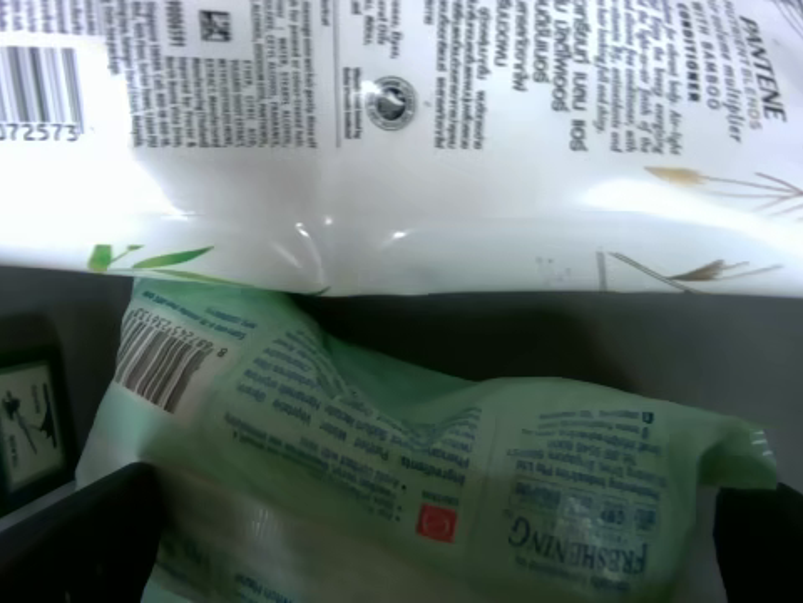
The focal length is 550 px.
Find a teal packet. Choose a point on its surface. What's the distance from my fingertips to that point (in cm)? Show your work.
Where the fingertips would meet: pixel (424, 495), depth ≈ 9.5 cm
Teal packet: pixel (373, 479), depth ≈ 8.6 cm
Ahead = object depth - fingertip depth = 8.6 - 9.5 = -0.9 cm
Right of the fingertips ≈ -0.8 cm
Down from the fingertips ≈ -0.6 cm
Distance = √(ahead² + right² + down²) = √((-0.9)² + (-0.8)² + (-0.6)²) = 1.3 cm
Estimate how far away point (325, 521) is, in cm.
8.4
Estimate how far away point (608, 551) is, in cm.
7.9
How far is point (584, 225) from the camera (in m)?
0.091
